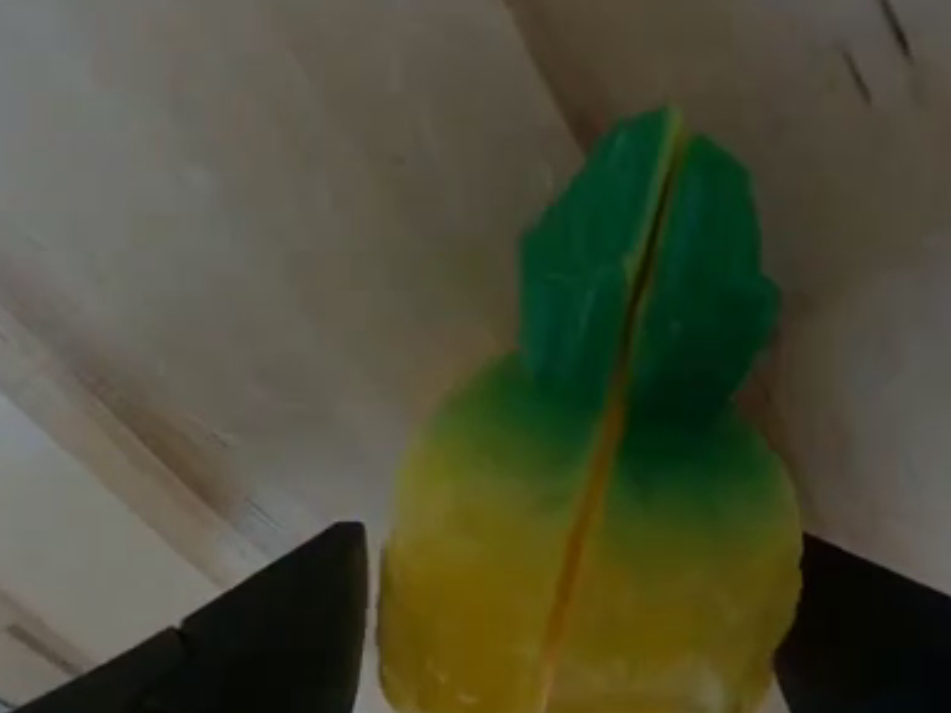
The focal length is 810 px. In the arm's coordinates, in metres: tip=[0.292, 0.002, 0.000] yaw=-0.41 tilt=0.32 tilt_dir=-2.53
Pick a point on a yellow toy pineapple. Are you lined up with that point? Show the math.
Yellow toy pineapple: pixel (597, 592)
Where the gripper would land: (564, 567)
Gap right in the image ≈ 0.004 m
Gap up in the image ≈ 0.020 m, ignoring height (the point only appears below the landing spot because of the viewpoint)
Image right, in the arm's axes = (cos(yaw), sin(yaw)) = (cos(-0.41), sin(-0.41)) = (0.917, -0.399)
Image up, in the arm's axes = (-sin(yaw), cos(yaw)) = (0.399, 0.917)
Move = gap right × image right + gap up × image up = 0.004 × (0.917, -0.399) + 0.020 × (0.399, 0.917) = (0.012, 0.017) m
Target = tip + move = (0.292, 0.002) + (0.012, 0.017) = (0.304, 0.019) m
Distance to move = √(0.012² + 0.017²) = 0.021 m
Lined up (within 0.02 m)? 0.021 ≥ 0.02, so no
